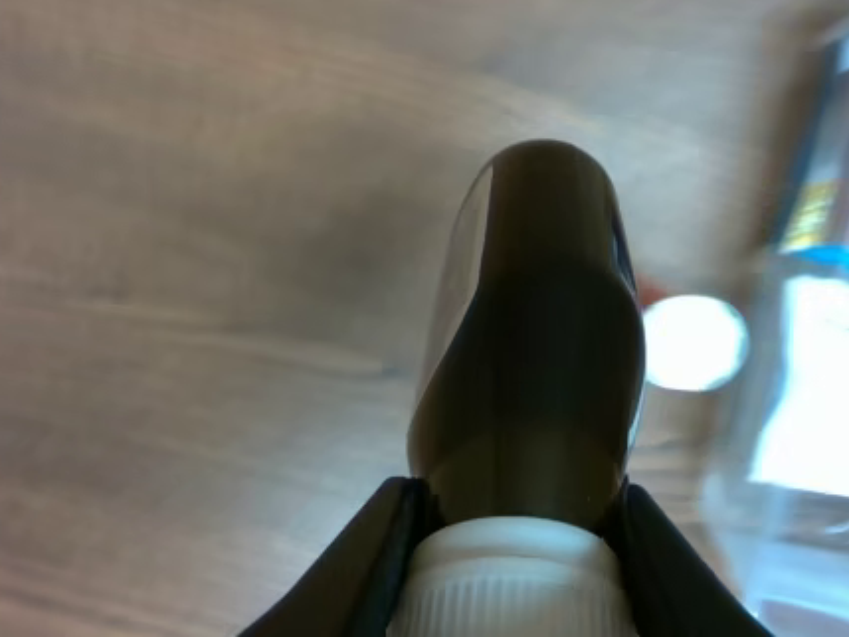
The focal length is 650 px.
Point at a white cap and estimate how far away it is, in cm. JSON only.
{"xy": [515, 574], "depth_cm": 6.7}
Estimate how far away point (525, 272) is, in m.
0.098
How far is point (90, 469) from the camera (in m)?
0.360
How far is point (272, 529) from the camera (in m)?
0.371
